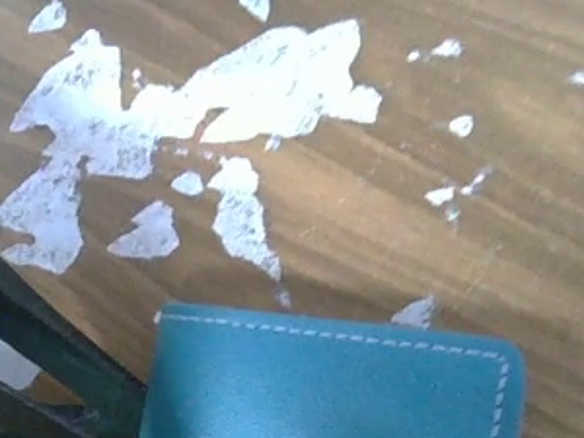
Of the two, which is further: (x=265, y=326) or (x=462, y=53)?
(x=462, y=53)

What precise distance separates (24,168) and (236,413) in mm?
92

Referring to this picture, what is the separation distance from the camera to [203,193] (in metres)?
0.183

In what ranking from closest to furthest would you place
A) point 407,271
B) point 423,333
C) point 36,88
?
1. point 423,333
2. point 407,271
3. point 36,88

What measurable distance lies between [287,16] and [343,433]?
0.100 metres

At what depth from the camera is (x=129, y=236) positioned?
0.185 m

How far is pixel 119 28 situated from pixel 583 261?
0.405 feet

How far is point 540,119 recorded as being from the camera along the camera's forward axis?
0.560ft

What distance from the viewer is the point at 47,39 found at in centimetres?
20.3

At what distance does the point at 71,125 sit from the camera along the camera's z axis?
0.642ft

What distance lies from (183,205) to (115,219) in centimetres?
1.8

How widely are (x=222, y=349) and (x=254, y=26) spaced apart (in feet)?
0.269

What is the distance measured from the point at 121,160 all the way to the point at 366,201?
6.2 cm

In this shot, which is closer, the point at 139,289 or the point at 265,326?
the point at 265,326

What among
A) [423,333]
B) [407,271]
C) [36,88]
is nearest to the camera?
[423,333]

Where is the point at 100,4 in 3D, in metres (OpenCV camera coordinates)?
(-0.050, -0.056, 0.202)

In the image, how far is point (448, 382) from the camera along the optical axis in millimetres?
143

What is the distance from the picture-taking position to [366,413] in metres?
0.144

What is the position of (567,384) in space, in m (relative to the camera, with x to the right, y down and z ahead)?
(0.055, 0.033, 0.157)

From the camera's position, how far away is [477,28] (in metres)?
0.178

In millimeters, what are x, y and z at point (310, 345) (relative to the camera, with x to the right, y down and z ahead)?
(3, 25, 149)

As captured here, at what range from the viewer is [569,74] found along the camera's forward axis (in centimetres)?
17.2

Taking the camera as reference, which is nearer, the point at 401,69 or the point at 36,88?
the point at 401,69
